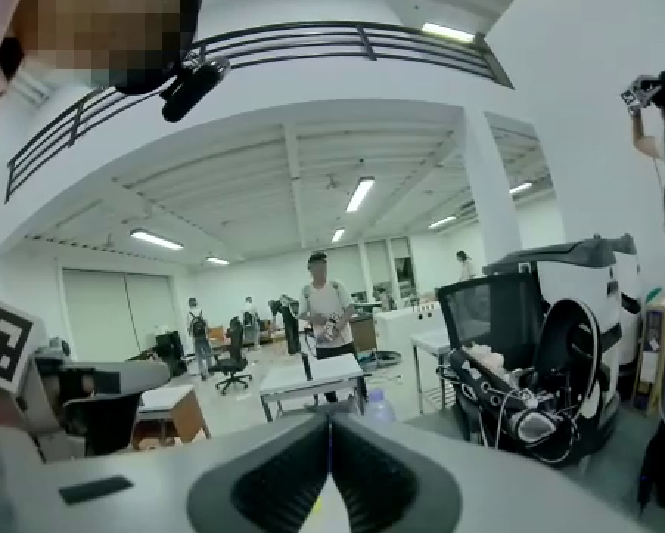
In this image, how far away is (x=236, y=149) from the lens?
2.107m

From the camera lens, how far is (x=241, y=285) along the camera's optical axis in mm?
4739

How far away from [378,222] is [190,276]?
4.398 m

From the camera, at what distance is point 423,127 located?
2.288 metres

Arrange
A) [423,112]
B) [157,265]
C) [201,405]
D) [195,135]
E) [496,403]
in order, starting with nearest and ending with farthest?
[496,403], [195,135], [423,112], [201,405], [157,265]

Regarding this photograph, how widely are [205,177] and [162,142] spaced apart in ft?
3.554

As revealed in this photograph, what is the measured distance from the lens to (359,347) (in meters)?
3.575

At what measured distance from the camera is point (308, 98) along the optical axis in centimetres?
143.2

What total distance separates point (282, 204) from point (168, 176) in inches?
75.27

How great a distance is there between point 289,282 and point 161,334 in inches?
128.88

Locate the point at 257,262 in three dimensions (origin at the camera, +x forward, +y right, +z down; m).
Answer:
(4.856, -1.679, -0.125)

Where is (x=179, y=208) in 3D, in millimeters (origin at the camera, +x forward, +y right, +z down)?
(2844, -2187, -894)

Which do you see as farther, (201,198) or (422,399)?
(201,198)

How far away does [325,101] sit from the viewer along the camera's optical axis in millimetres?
1453

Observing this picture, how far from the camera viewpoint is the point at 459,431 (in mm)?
1053

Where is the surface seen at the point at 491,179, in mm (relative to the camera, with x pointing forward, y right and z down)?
(1539, 1256, -737)

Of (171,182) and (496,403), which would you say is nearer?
(496,403)

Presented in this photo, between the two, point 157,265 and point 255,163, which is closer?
point 255,163

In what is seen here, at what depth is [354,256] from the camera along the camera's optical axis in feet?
16.985

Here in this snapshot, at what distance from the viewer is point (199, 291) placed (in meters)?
4.631

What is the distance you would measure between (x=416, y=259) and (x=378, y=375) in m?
2.882

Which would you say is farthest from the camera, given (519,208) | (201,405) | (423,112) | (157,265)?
(157,265)

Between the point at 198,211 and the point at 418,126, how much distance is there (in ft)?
10.441
